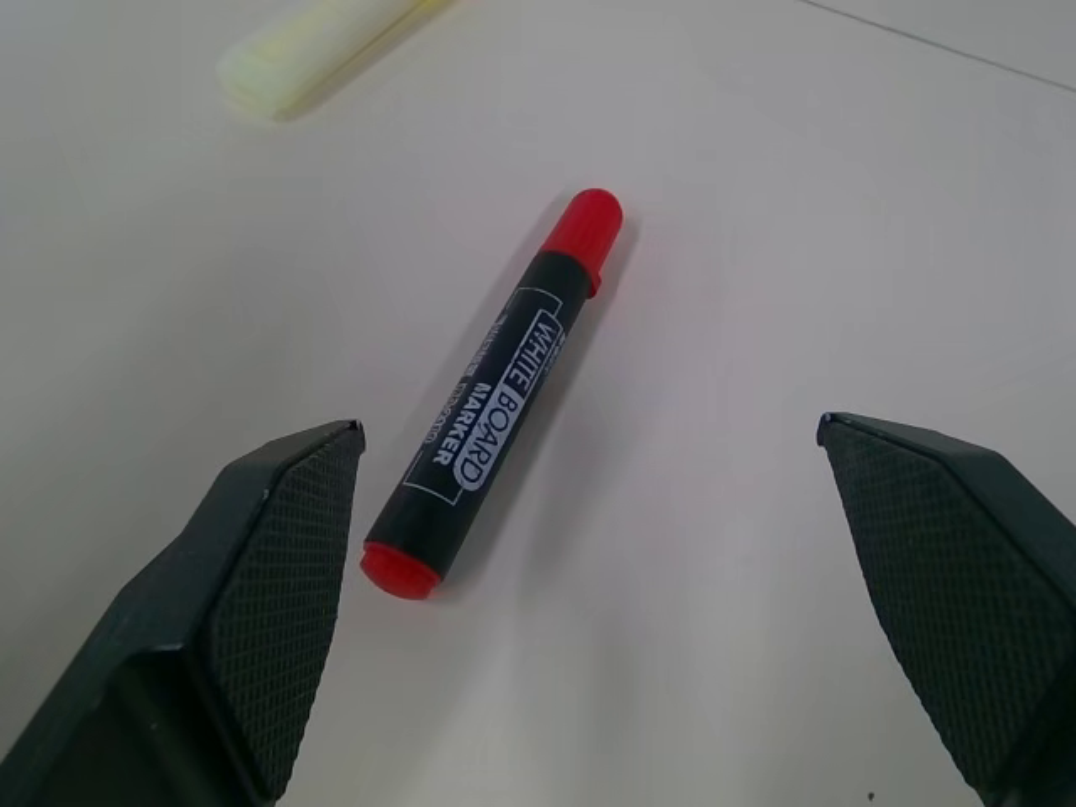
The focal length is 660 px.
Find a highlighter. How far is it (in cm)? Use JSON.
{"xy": [328, 41], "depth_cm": 23.6}
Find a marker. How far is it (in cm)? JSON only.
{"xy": [496, 412], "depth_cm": 15.7}
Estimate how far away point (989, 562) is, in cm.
6.5
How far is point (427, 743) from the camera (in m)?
0.133
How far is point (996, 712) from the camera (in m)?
0.064
